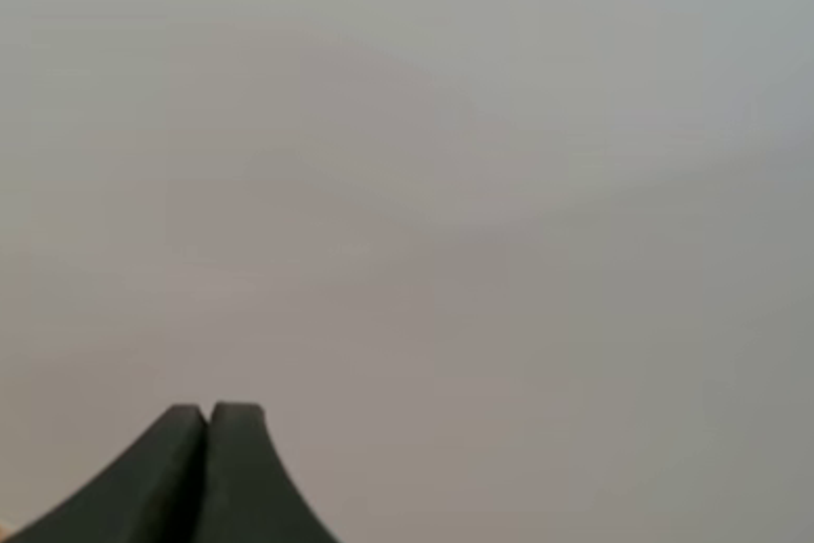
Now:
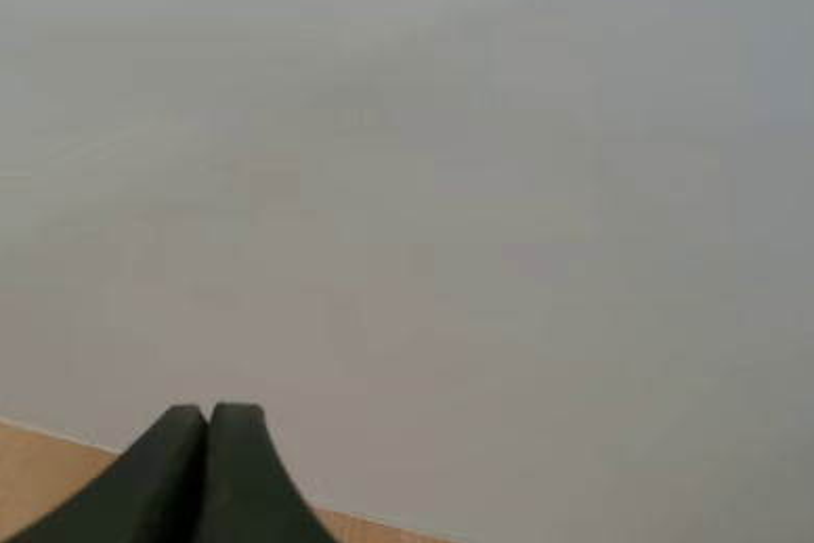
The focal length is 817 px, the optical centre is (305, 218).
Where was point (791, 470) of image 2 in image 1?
out of view
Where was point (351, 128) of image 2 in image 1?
[372, 318]
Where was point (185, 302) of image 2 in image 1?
hidden
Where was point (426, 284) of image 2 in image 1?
[434, 472]
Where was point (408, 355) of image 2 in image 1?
[409, 534]
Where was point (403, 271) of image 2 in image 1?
[412, 457]
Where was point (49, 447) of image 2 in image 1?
out of view
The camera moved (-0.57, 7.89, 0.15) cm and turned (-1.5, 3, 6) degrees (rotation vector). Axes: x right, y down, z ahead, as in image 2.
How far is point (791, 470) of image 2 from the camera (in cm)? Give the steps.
Same point in image 1: out of view, so can't triangulate
Depth by eye: about 41.9 cm
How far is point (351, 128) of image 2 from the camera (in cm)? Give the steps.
Same point in image 1: (372, 318)
Lens distortion: small
Corrected for the turn = (372, 318) rotated by (1.5, -3, -6) degrees = (338, 291)
Parallax in y = 291 - 128 = 163 px
Pixels from centre = 291 - 218 = 73 px
Depth = (focal length * move down - pixels from centre * move ahead) / parallax = (817 * 7.89 - 73 * 0.15) / 163 = (6446.13 - 10.95) / 163 = 6435.18 / 163 = 39.5 cm
